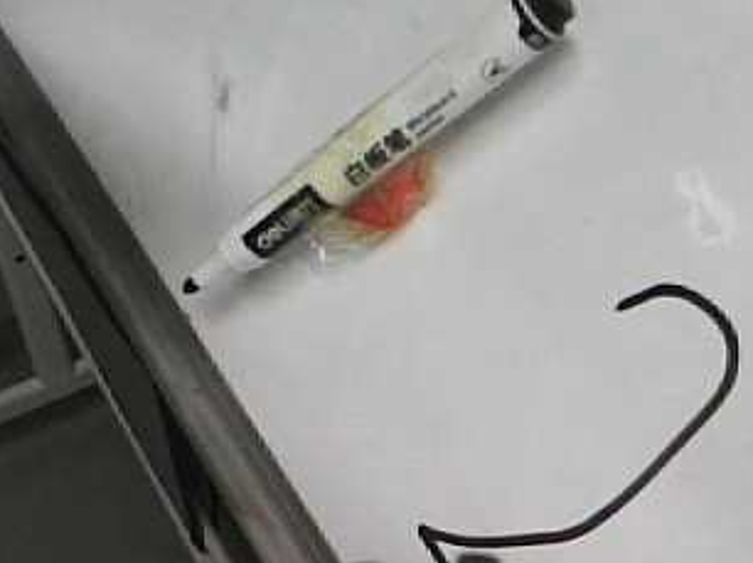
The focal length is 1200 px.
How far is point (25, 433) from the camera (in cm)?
136.8
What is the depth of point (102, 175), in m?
0.406
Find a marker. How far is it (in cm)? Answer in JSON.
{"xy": [520, 28], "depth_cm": 27.8}
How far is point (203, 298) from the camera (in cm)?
36.6
